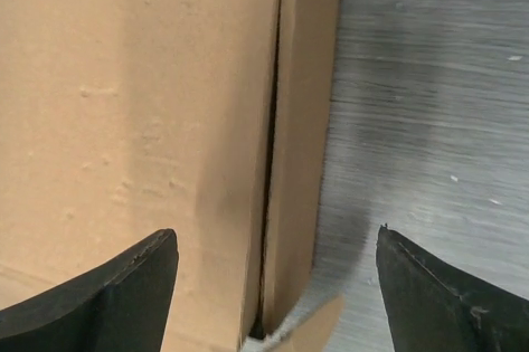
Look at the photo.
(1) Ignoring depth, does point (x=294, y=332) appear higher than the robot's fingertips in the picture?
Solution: No.
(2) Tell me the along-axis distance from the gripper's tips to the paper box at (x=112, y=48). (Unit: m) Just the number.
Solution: 0.073
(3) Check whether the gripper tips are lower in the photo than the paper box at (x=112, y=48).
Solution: Yes.
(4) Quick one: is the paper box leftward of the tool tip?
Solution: Yes.
